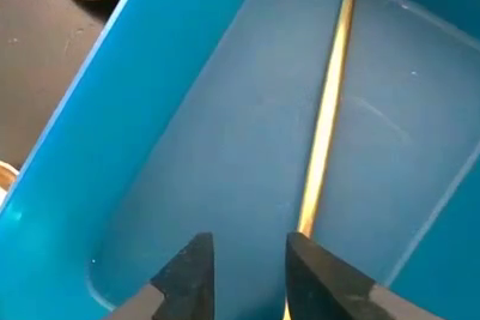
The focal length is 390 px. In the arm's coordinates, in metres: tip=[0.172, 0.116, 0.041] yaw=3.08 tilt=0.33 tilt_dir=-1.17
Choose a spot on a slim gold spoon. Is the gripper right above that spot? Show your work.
Slim gold spoon: pixel (314, 175)
Where the gripper would land: (260, 224)
Error right in the picture ≈ 0.020 m
Error up in the picture ≈ 0.020 m
Picture right, in the arm's axes = (cos(yaw), sin(yaw)) = (cos(3.08), sin(3.08)) = (-0.998, 0.062)
Picture up, in the arm's axes = (-sin(yaw), cos(yaw)) = (-0.062, -0.998)
Move = error right × picture right + error up × picture up = 0.020 × (-0.998, 0.062) + 0.020 × (-0.062, -0.998) = (-0.021, -0.019) m
Goal = tip + move = (0.172, 0.116) + (-0.021, -0.019) = (0.151, 0.097) m
Distance to move = √((-0.021)² + (-0.019)²) = 0.028 m
Lined up (within 0.02 m)? 0.028 ≥ 0.02, so no
